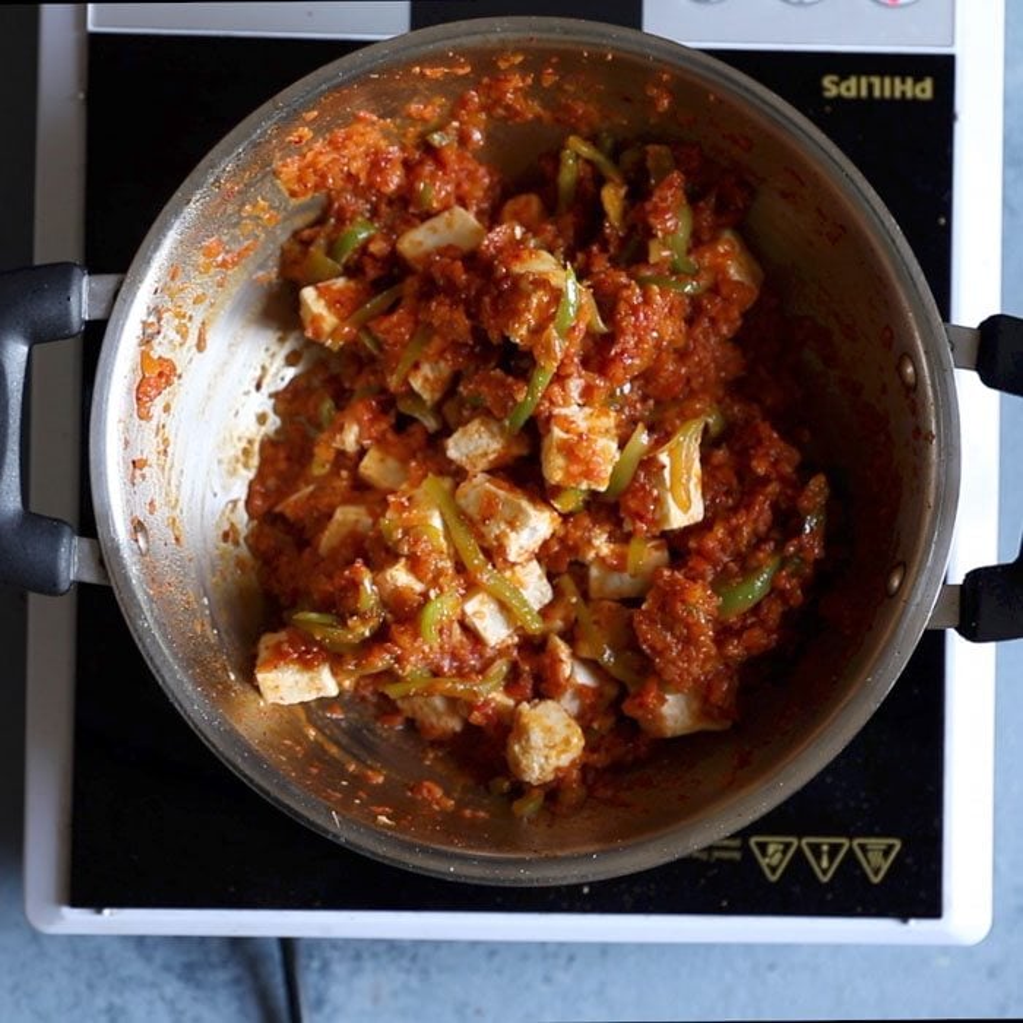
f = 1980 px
Q: please estimate depth for the white paneer cube @ 506,516
Answer in a sentence.
A: The white paneer cube @ 506,516 has a depth from the camera of 57.0 centimetres.
Q: Range to the paneer cube @ 678,716? Answer in a sentence.
A: The distance from the camera to the paneer cube @ 678,716 is 57.6 centimetres.
Q: What is the depth value of the green bell pepper strip @ 547,369? Answer in a sentence.
A: The image puts the green bell pepper strip @ 547,369 at a depth of 56.6 centimetres.
Q: What's your best estimate of how long the green bell pepper strip @ 547,369 is? Answer in a sentence.
A: The object referred to as the green bell pepper strip @ 547,369 is roughly 4.9 centimetres long.
